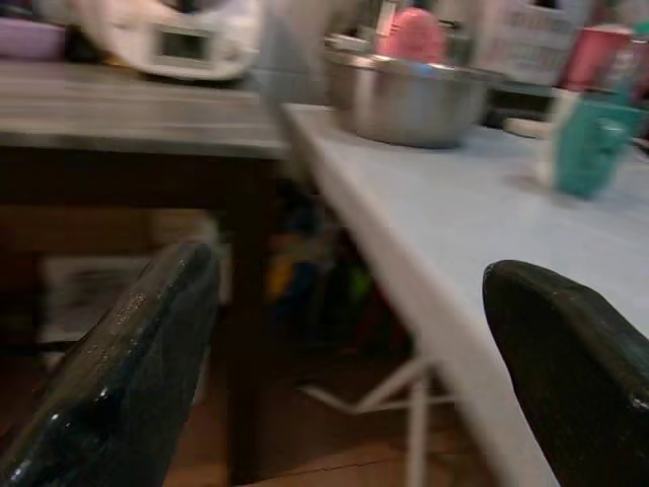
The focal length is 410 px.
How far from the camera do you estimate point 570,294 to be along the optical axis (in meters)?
0.075

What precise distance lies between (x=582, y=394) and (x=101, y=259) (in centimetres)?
108.0

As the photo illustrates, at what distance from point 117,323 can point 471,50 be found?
99.2 centimetres

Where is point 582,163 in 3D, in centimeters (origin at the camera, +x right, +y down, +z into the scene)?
(24.9, -7.5, 40.4)

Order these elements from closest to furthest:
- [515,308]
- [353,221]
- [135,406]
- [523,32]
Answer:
[135,406] → [515,308] → [353,221] → [523,32]

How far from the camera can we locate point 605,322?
6.7cm

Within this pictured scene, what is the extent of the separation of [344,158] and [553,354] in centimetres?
42.1

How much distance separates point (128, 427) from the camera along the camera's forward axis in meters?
0.059

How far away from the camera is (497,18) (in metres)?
0.840

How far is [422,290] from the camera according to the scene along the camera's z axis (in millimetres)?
252

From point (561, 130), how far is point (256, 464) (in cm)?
80.2

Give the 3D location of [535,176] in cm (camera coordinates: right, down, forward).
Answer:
(25.2, -7.8, 50.1)

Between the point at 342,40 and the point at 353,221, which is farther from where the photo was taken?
the point at 342,40

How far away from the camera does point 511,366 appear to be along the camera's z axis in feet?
0.291

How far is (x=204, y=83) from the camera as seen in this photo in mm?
794

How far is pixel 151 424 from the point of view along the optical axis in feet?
0.214

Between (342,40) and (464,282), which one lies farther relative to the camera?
(342,40)

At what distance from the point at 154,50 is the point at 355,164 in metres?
0.537

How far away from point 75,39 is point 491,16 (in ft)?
2.878

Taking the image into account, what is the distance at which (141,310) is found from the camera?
6.7 cm

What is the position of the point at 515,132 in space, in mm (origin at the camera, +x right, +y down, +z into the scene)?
(351, -203, 774)

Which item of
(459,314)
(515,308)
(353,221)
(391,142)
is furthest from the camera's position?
(391,142)

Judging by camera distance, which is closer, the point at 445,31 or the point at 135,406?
the point at 135,406
